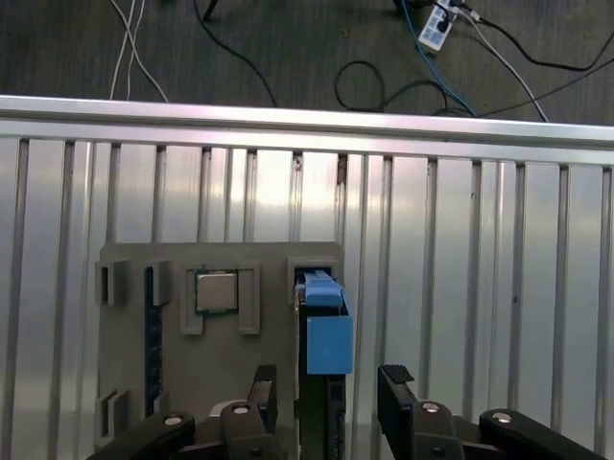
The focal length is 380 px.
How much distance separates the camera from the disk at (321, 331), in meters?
Around 0.173 meters
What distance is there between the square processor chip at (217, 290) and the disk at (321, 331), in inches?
Around 6.3 inches
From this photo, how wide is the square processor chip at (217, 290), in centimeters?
Around 3.2 centimeters
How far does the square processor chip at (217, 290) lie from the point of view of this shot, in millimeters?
Around 312 millimeters
